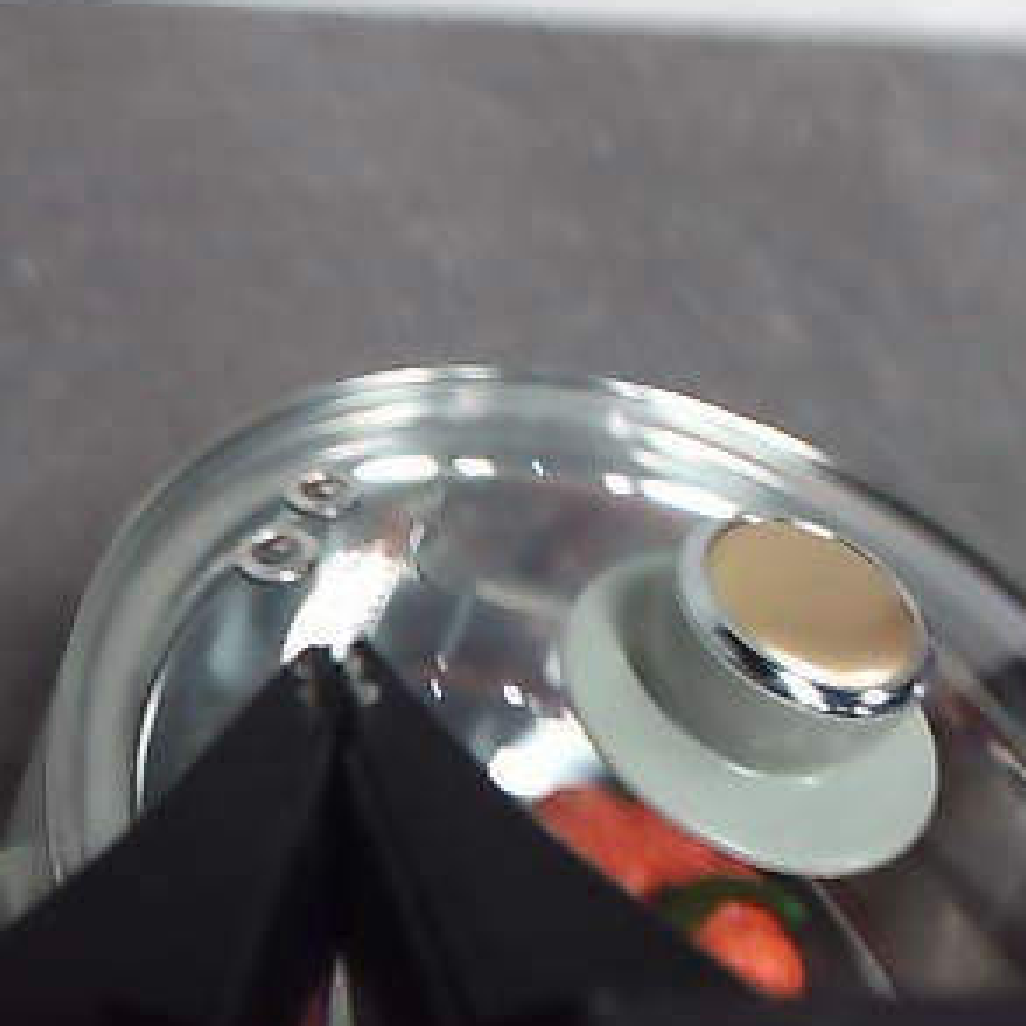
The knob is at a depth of 259 mm.
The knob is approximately 58 mm in width.
